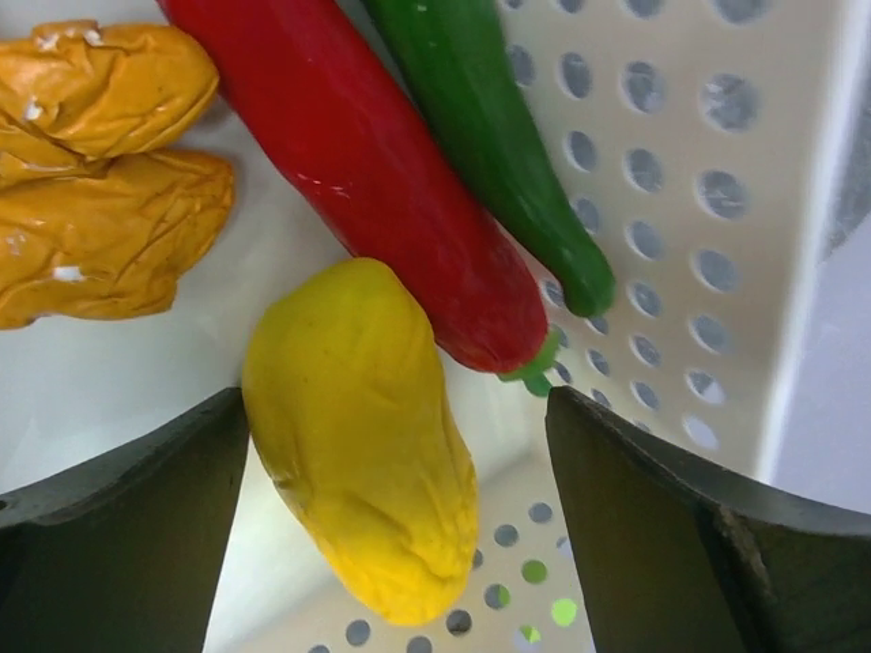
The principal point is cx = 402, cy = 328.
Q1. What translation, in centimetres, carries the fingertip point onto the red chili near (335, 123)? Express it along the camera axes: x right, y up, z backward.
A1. (-1.1, 5.4, 4.3)

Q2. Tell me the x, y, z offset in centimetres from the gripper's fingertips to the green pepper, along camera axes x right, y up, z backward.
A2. (0.9, 7.1, 4.2)

